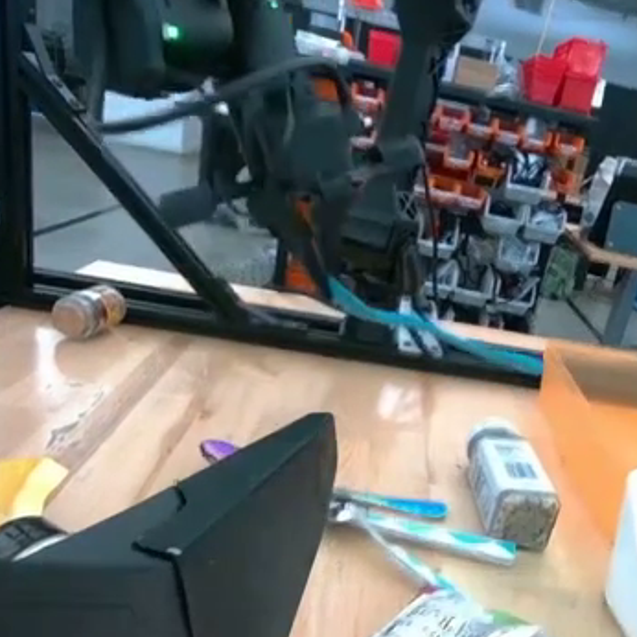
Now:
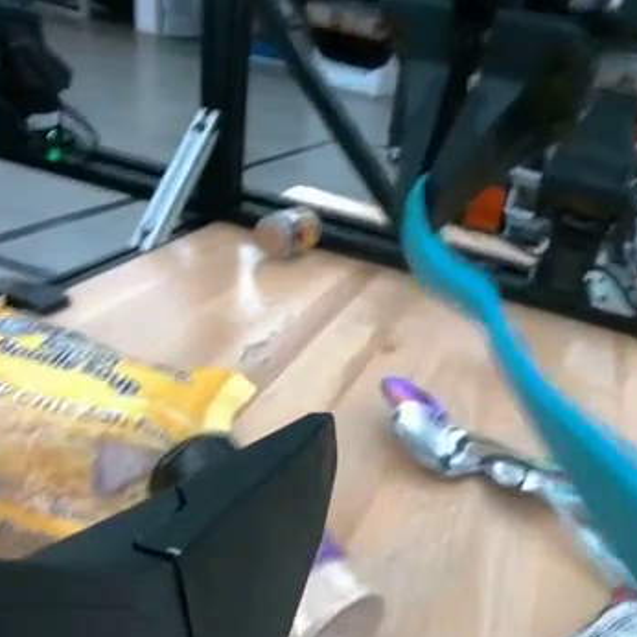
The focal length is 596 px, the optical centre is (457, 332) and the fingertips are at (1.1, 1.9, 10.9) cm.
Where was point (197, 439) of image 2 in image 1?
[9, 526]
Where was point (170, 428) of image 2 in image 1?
out of view
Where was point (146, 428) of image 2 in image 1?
out of view
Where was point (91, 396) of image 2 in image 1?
out of view
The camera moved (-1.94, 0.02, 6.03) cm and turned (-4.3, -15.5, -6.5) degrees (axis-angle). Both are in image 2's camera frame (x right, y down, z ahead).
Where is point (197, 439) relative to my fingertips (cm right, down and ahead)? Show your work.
Match in image 1: (9, 526)
Lens distortion: small, but there's too little parallax to triangulate reliably
Depth by eye ≈ 26.2 cm
Right of the camera = (x − centre x) × depth / focal length = (197 − 457) × 26.2 / 596 = -11.4 cm
Down from the camera = (y − centre y) × depth / focal length = (439 − 332) × 26.2 / 596 = 4.7 cm
From the fingertips = (right, down, depth) − fingertips = (-11.4, 4.7, 26.2) − (1.1, 1.9, 10.9) = (-12.5, 2.8, 15.3) cm
Between the fingers? no
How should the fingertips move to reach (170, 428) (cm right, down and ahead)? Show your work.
Match in image 1: out of view, so can't triangulate
Depth by eye ≈ 28.8 cm
Right of the camera = (x − centre x) × depth / focal length = (170 − 457) × 28.8 / 596 = -13.9 cm
Down from the camera = (y − centre y) × depth / focal length = (428 − 332) × 28.8 / 596 = 4.6 cm
From the fingertips = (right, down, depth) − fingertips = (-13.9, 4.6, 28.8) − (1.1, 1.9, 10.9) = (-15.0, 2.7, 17.9) cm
Between the fingers? no
